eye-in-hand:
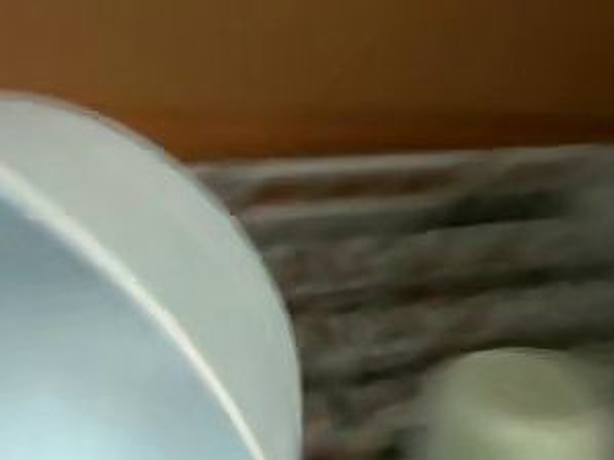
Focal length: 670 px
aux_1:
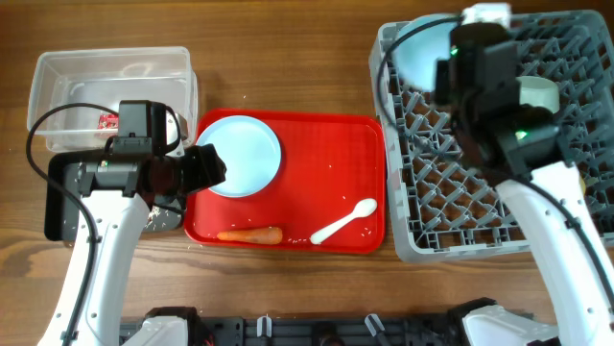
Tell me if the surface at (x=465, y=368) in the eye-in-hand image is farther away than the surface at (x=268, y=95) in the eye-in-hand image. no
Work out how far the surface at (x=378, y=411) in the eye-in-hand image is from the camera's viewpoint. ~0.434 metres
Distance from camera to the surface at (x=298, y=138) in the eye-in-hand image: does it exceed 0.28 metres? yes
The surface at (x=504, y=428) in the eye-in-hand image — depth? ~0.352 metres
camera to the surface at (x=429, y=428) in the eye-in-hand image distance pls ~0.388 metres
